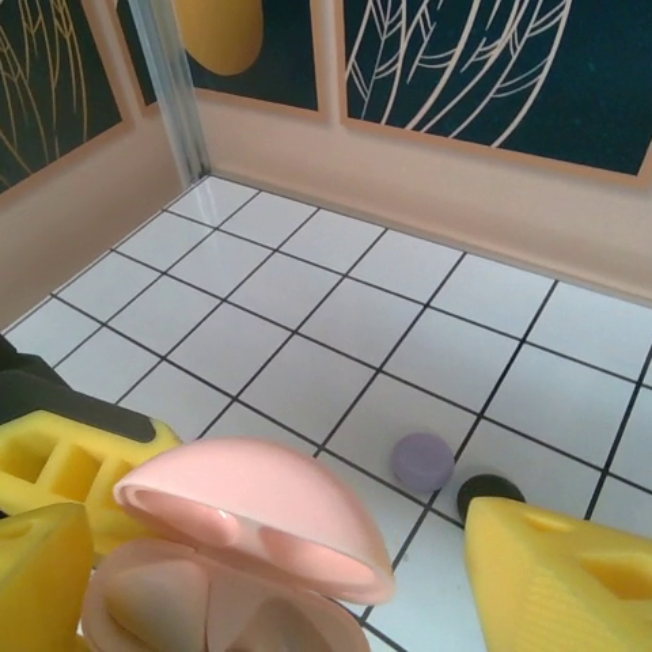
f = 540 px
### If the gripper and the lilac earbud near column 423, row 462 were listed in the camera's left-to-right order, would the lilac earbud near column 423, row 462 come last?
yes

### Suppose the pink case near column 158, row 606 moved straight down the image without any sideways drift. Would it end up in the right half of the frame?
no

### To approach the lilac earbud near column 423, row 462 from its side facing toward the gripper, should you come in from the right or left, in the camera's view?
left

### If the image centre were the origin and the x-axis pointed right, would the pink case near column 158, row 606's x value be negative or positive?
negative

